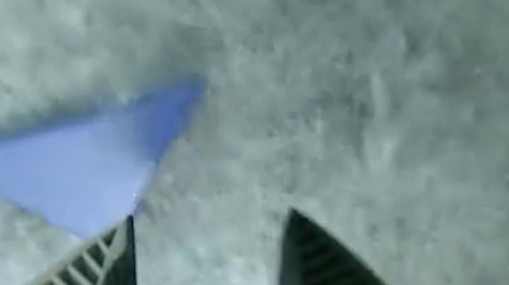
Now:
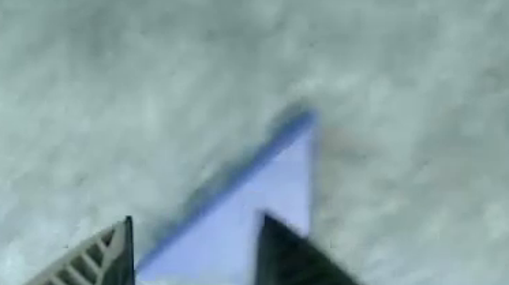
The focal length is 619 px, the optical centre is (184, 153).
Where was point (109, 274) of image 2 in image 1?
on the gripper
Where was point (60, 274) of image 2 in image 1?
on the gripper
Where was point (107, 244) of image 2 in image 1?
on the gripper
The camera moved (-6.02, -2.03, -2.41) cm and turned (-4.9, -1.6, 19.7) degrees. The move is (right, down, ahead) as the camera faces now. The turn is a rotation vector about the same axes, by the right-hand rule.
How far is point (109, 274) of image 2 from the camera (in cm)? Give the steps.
Same point in image 1: it moves with the camera, so can't triangulate
Estimated depth ≈ 10.9 cm
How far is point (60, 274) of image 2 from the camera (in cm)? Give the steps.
Same point in image 1: it moves with the camera, so can't triangulate
Estimated depth ≈ 10.7 cm
